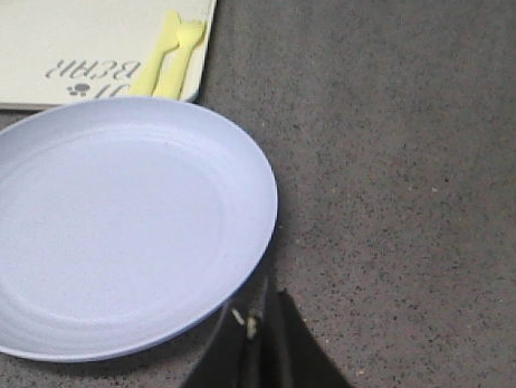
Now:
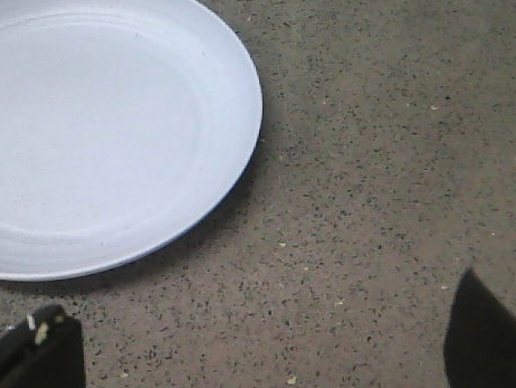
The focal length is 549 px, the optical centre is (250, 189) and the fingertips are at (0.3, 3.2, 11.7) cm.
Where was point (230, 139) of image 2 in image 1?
[250, 228]
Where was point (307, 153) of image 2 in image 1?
[322, 236]
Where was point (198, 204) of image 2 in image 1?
[224, 286]
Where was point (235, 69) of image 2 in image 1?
[252, 168]
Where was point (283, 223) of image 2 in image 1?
[303, 299]
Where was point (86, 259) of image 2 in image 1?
[126, 341]
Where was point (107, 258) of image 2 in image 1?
[145, 339]
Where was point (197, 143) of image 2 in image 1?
[221, 233]
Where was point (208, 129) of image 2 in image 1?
[230, 220]
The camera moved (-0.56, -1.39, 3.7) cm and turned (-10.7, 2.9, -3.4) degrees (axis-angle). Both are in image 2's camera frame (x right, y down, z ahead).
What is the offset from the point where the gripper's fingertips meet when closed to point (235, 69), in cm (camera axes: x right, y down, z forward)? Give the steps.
Same point in image 1: (252, 168)
Lens distortion: small
Without the rotation = (252, 168) rotated by (10.7, -2.9, 3.4) degrees = (228, 63)
Parallax in x = 228 - 235 = -7 px, too small to triangulate
Estimated depth ≈ 34.3 cm
Right of the camera = (x - centre x) · depth / focal length = (235 - 250) · 34.3 / 549 = -0.9 cm
Down from the camera = (y - centre y) · depth / focal length = (69 - 189) · 34.3 / 549 = -7.5 cm
From the fingertips = (right, down, depth) - fingertips = (-0.9, -7.5, 34.3) - (0.3, 3.2, 11.7) = (-1.2, -10.7, 22.6) cm
Would closing now pinch that exact spot? no
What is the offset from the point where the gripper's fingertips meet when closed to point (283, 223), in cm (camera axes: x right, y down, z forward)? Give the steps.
Same point in image 1: (303, 299)
Lens distortion: small
Without the rotation = (303, 299) rotated by (10.7, -2.9, 3.4) degrees = (271, 197)
Parallax in y = 197 - 223 = -26 px
Pixels from centre = 197 - 189 = 8 px
Depth = (focal length · move down - pixels from centre · move ahead) / parallax = (549 · (-1.39) - 8 · 3.7) / (-26) = (-763.11 - 29.6) / (-26) = -792.71 / (-26) = 30.5 cm
Right of the camera = (x - centre x) · depth / focal length = (283 - 250) · 30.5 / 549 = 1.8 cm
Down from the camera = (y - centre y) · depth / focal length = (223 - 189) · 30.5 / 549 = 1.9 cm
From the fingertips = (right, down, depth) - fingertips = (1.8, 1.9, 30.5) - (0.3, 3.2, 11.7) = (1.5, -1.3, 18.8) cm
Would closing now pinch that exact spot? no
